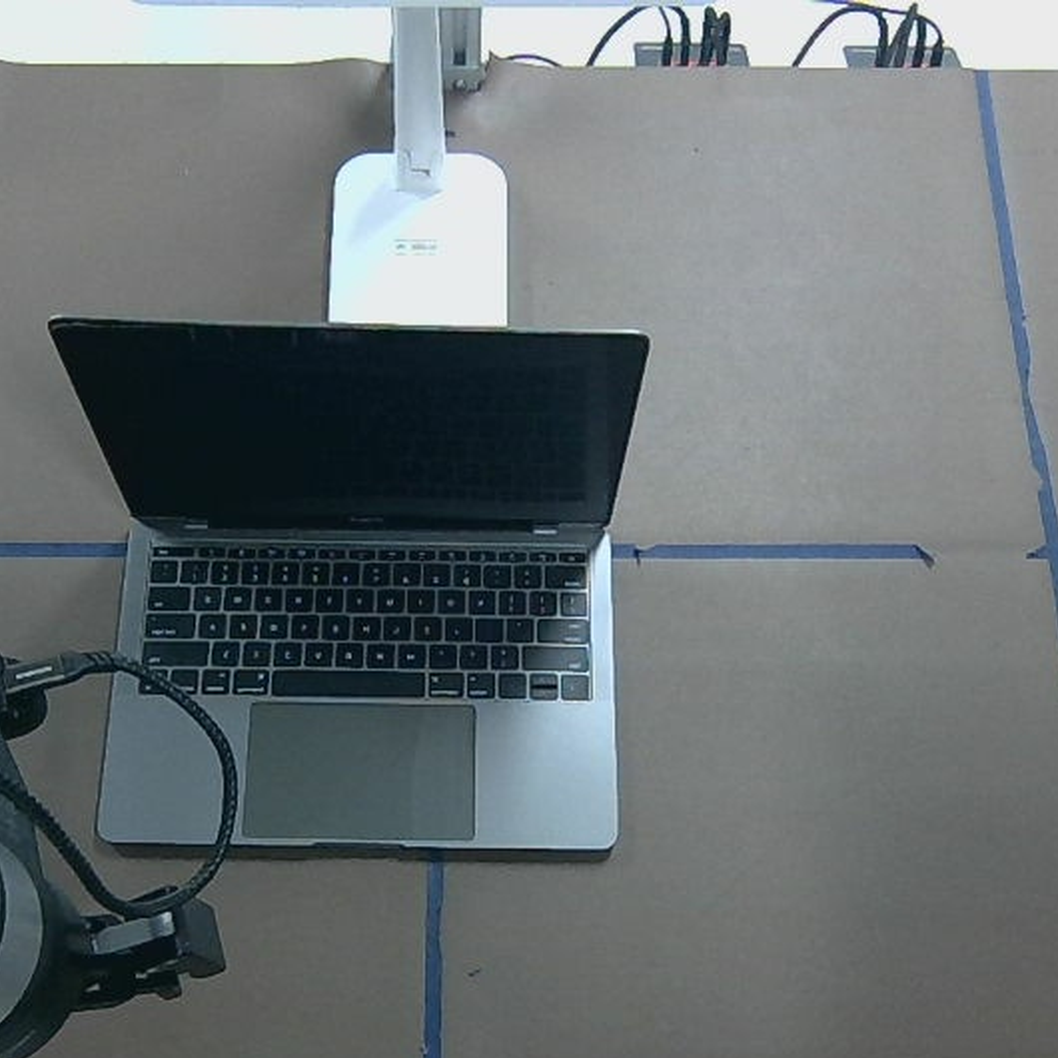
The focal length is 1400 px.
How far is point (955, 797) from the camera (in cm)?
84.3
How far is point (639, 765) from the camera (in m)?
0.852
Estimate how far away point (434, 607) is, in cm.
87.0
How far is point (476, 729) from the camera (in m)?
0.850
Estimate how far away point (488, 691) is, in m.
0.853
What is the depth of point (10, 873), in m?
0.419
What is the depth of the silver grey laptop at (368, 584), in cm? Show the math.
Opposite edges: (122, 584), (615, 584)
True size ~ 31.3 cm
Apparent size = 615 - 122 = 493 px
Depth = focal length * true size / apparent size = 1400 * 31.3 / 493 = 88.9 cm
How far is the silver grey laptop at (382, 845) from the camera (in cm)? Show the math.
Opposite edges: (148, 849), (615, 841)
True size ~ 27.6 cm
Apparent size = sqrt((615 - 148)**2 + (849 - 841)**2) = 467 px
Depth = focal length * true size / apparent size = 1400 * 27.6 / 467 = 82.7 cm
